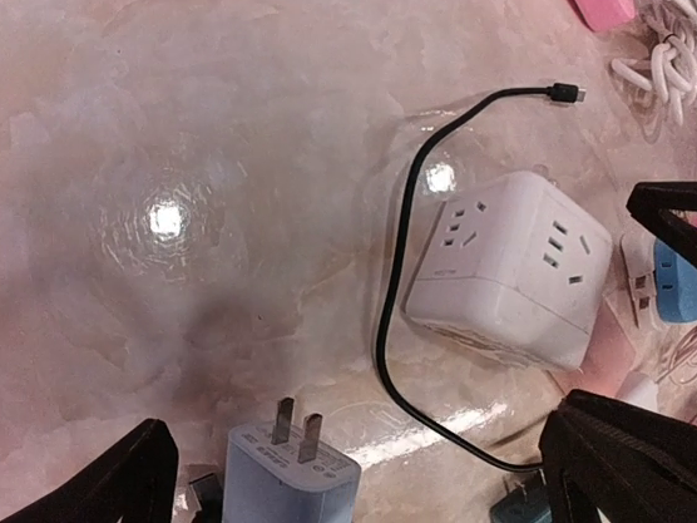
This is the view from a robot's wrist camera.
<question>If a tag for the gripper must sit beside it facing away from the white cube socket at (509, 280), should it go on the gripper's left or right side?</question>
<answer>Left.</answer>
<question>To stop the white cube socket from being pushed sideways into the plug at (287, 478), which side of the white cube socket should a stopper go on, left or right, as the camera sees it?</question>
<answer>Left.</answer>
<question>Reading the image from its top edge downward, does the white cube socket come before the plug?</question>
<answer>Yes.</answer>
